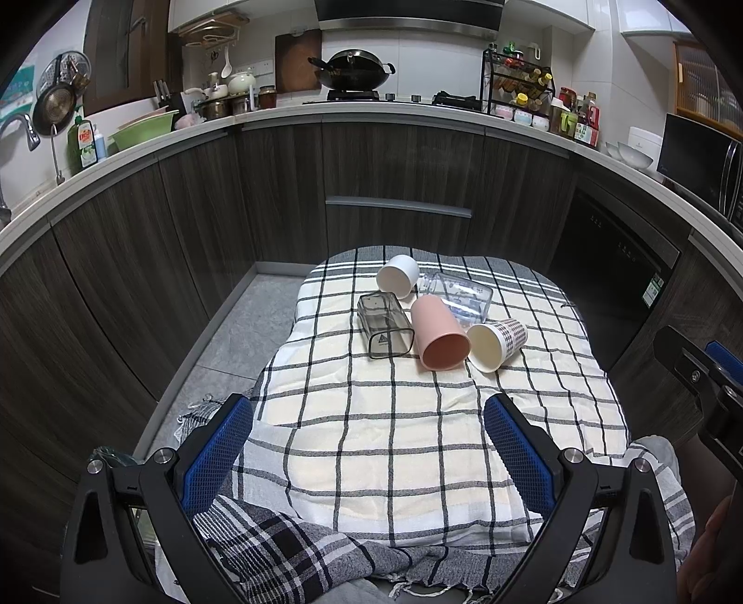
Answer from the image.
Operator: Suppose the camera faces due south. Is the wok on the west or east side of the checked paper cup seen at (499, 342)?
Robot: East
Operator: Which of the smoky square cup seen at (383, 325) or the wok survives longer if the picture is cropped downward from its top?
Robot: The smoky square cup
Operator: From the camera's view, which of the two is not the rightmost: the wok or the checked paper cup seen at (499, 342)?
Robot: The wok
